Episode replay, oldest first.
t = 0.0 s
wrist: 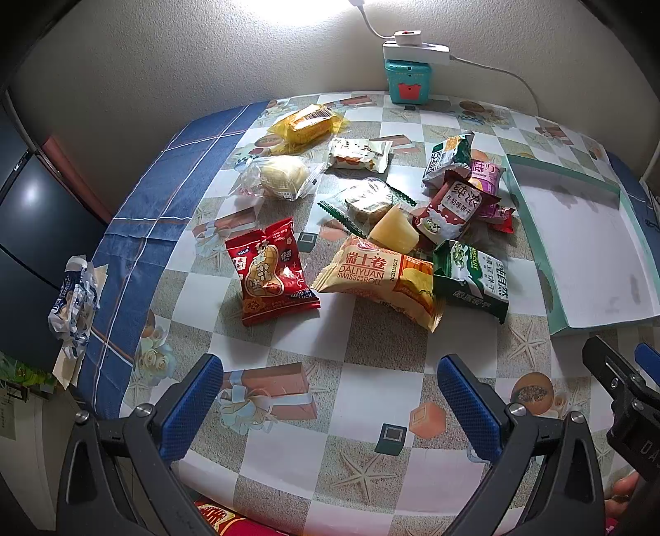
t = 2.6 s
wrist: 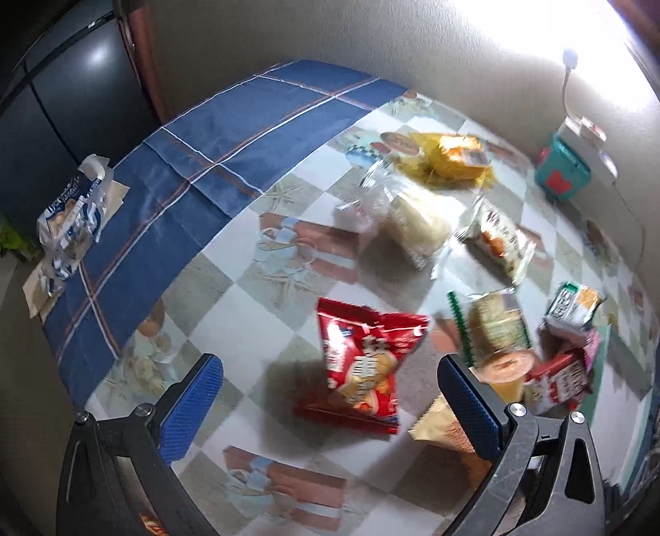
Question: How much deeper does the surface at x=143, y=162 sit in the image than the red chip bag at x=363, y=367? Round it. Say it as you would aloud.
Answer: Twelve centimetres

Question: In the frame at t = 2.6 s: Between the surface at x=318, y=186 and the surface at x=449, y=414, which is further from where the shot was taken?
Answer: The surface at x=318, y=186

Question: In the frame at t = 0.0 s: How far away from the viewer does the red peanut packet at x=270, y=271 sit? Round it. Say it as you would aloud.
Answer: Twenty-one centimetres

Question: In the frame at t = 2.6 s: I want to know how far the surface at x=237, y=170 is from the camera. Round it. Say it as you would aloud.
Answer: Twenty-five centimetres

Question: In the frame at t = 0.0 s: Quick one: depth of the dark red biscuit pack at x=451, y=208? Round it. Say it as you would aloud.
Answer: Twenty-one centimetres

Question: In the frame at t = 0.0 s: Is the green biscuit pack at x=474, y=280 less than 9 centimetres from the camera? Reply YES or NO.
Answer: NO

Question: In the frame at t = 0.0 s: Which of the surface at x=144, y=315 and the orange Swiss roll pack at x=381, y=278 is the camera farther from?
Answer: The surface at x=144, y=315

